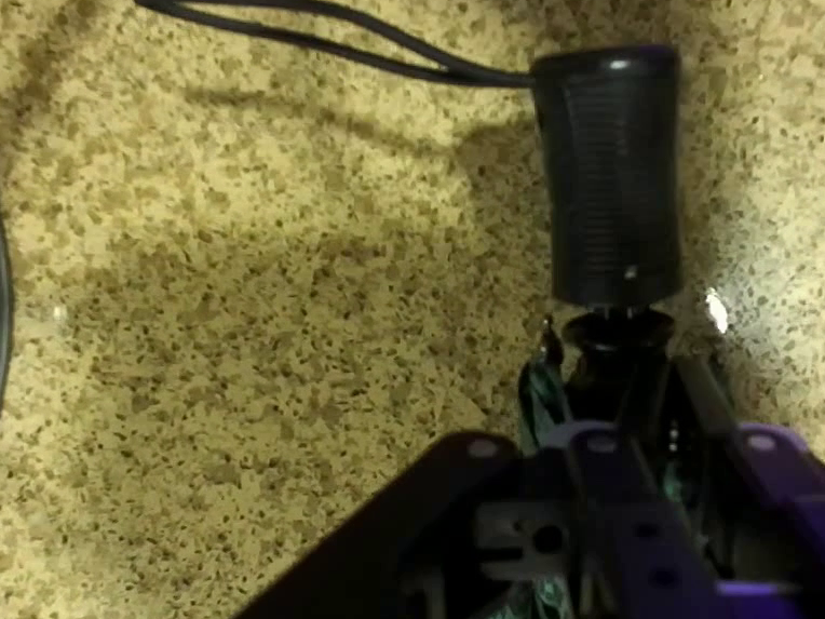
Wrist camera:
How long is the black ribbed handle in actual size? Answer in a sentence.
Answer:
The longest side of the black ribbed handle is approximately 5.1 centimetres.
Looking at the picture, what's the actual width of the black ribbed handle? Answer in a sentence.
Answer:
To fit around the black ribbed handle, the fingers should spread 2.6 centimetres.
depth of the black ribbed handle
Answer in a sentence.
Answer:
The image puts the black ribbed handle at a depth of 15.2 centimetres.
